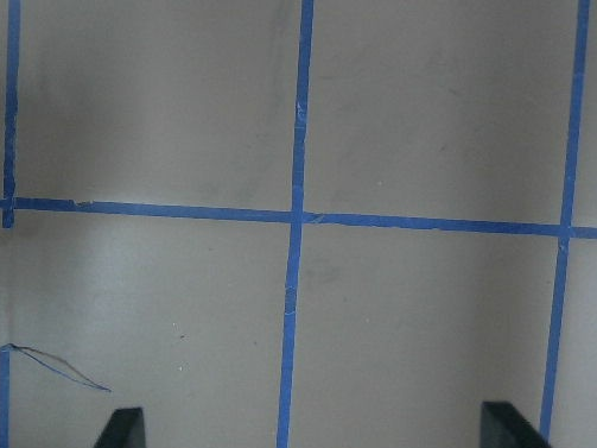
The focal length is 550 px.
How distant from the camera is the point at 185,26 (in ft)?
1.50

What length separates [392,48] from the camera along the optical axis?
47.4 centimetres

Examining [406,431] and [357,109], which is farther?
[406,431]

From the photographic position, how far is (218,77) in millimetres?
464

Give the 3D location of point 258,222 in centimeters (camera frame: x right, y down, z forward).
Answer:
(-3.5, -0.1, 47.9)

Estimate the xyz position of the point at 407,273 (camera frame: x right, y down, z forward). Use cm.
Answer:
(9.6, 4.4, 49.5)

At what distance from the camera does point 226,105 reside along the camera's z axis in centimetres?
46.7

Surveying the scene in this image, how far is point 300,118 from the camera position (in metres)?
0.47

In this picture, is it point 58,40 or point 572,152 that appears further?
point 572,152

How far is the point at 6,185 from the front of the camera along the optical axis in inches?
17.98

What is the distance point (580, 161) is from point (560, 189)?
0.099 feet

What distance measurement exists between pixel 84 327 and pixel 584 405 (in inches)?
18.00

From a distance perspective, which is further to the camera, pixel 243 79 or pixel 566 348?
pixel 566 348

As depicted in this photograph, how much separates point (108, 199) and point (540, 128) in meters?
0.38

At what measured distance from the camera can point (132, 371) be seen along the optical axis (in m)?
0.48

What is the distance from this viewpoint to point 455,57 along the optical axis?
0.48 meters

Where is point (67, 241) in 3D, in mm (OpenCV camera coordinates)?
(-199, 15, 466)

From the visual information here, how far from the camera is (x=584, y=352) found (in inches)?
20.31

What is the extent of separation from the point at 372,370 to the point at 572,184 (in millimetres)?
241

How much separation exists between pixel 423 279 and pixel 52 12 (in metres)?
0.39

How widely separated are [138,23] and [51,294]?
9.56 inches
